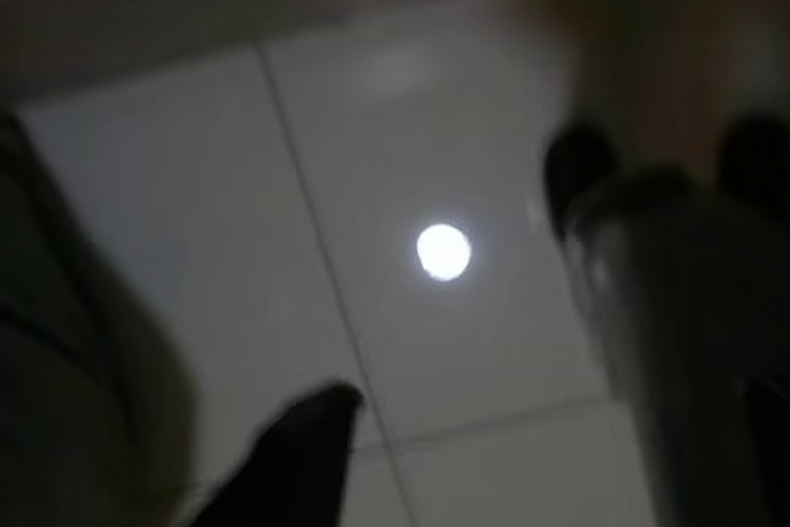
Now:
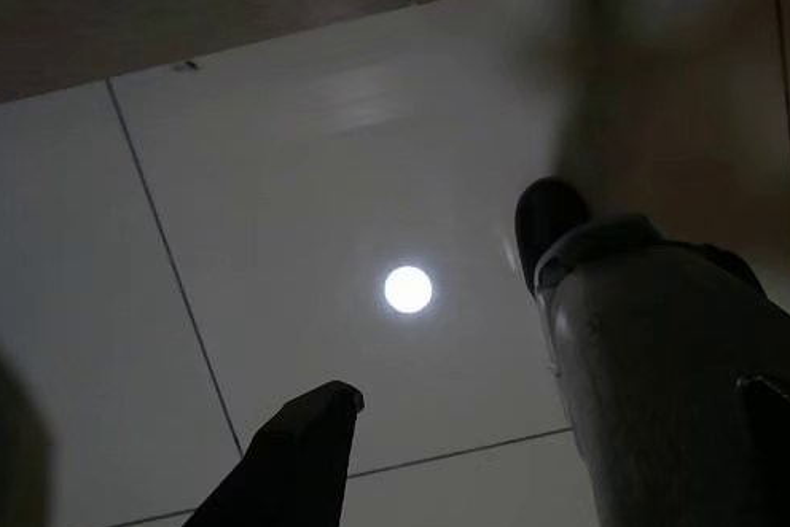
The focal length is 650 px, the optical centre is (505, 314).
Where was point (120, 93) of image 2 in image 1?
[274, 63]
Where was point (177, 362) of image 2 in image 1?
[315, 320]
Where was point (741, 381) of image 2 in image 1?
on the gripper
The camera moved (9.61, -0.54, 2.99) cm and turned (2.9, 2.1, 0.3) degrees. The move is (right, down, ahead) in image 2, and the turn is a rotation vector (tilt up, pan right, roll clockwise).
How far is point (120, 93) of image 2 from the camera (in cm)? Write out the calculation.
In image 1: (274, 63)
Lens distortion: small
With the camera's turn undone = (274, 63) rotated by (-2.9, -2.1, -0.3) degrees = (250, 98)
Parallax in x = 250 - 120 = 130 px
Pixels from centre = 250 - 505 = -255 px
Depth = (focal length * move right - pixels from centre * move ahead) / parallax = (650 * 9.61 - (-255) * 2.99) / 130 = (6246.5 - (-762.45)) / 130 = 7008.95 / 130 = 53.9 cm
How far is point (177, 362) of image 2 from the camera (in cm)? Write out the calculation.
In image 1: (315, 320)
Lens distortion: small
With the camera's turn undone = (315, 320) rotated by (-2.9, -2.1, -0.3) degrees = (289, 354)
Parallax in x = 289 - 177 = 112 px
Pixels from centre = 289 - 505 = -216 px
Depth = (focal length * move right - pixels from centre * move ahead) / parallax = (650 * 9.61 - (-216) * 2.99) / 112 = (6246.5 - (-645.84)) / 112 = 6892.34 / 112 = 61.5 cm
